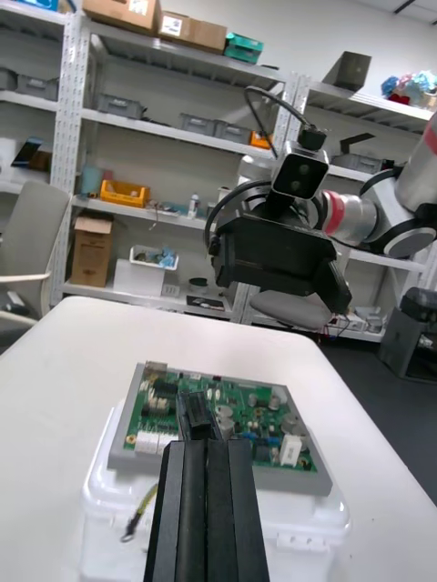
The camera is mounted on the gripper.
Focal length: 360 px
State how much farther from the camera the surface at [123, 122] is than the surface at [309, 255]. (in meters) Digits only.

2.35

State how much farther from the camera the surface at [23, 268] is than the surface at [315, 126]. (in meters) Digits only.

1.06

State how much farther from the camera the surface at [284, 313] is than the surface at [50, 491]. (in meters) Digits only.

1.90

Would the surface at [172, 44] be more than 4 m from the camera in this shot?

No.

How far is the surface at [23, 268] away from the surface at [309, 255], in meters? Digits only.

1.34

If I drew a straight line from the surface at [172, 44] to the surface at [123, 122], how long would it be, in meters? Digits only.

0.66

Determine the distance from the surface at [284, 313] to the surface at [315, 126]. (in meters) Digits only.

2.03

